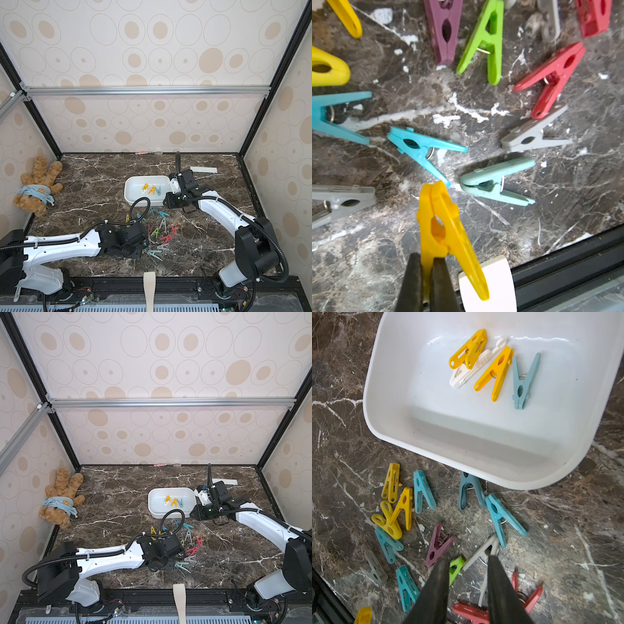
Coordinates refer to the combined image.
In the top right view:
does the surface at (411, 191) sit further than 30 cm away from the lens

No.

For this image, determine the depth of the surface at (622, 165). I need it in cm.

Close to 22.2 cm.

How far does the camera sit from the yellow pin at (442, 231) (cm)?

About 8.4 cm.

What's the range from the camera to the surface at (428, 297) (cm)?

Close to 7.7 cm.

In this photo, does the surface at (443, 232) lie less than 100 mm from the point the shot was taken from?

Yes.

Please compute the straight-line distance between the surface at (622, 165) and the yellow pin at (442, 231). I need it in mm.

~208 mm

